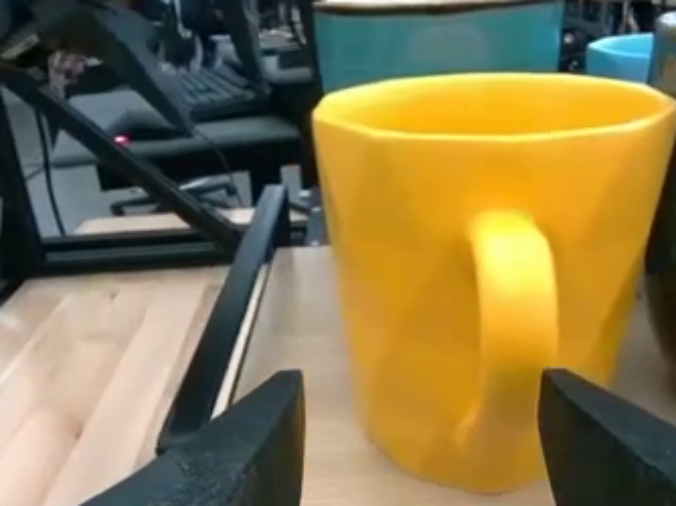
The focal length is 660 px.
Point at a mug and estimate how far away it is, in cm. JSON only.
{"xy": [490, 173], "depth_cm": 13.5}
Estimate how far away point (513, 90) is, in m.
0.197
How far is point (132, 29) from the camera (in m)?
0.334
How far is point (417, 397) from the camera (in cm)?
16.9
